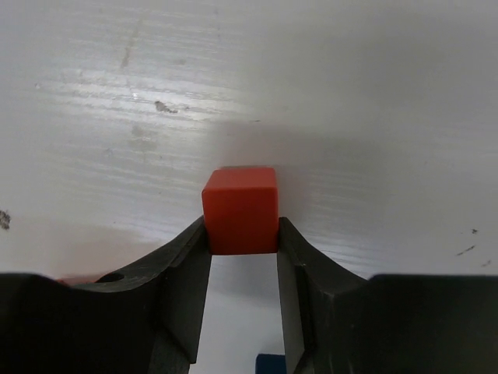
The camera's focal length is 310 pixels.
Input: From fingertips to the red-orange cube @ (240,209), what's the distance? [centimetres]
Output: About 2.5 centimetres.
